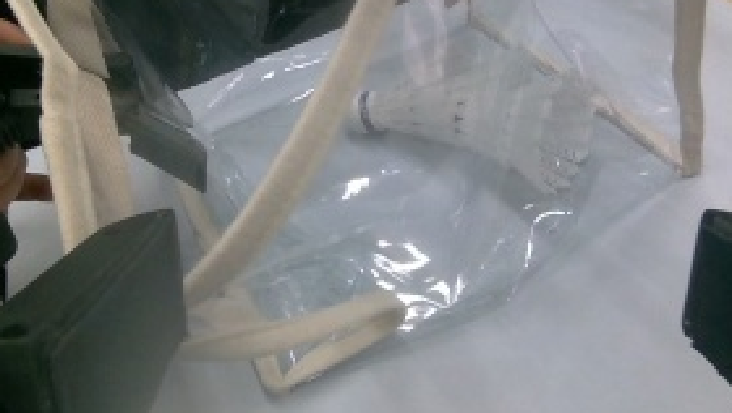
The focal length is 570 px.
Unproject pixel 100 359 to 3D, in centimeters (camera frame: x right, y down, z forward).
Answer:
(-3.1, 1.8, 6.8)

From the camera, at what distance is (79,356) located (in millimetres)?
63

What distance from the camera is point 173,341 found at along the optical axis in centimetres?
8.9

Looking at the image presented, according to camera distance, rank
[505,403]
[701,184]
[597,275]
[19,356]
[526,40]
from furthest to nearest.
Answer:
1. [526,40]
2. [701,184]
3. [597,275]
4. [505,403]
5. [19,356]

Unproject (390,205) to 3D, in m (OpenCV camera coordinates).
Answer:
(0.014, -0.001, 0.319)

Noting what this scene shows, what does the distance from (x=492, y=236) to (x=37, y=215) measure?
0.285 meters

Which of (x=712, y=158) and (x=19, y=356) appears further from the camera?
(x=712, y=158)

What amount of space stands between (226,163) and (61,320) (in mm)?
311

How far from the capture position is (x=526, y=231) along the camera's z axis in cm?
28.9

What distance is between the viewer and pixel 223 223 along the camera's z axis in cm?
32.1

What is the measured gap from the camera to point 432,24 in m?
0.426

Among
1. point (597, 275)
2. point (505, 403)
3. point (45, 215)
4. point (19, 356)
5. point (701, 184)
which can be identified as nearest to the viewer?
point (19, 356)

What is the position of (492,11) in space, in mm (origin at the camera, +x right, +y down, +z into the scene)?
(97, -148, 425)

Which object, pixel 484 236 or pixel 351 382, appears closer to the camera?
pixel 351 382

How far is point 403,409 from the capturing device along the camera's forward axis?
0.798 feet

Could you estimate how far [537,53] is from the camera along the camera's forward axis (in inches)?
15.17

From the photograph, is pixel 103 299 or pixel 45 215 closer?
pixel 103 299

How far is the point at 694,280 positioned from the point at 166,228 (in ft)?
0.275

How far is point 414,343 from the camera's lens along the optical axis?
0.262m

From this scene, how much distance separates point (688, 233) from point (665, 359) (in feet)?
0.230

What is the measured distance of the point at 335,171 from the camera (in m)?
0.344

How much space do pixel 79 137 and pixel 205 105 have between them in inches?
10.32

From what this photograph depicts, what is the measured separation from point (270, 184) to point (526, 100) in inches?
10.26
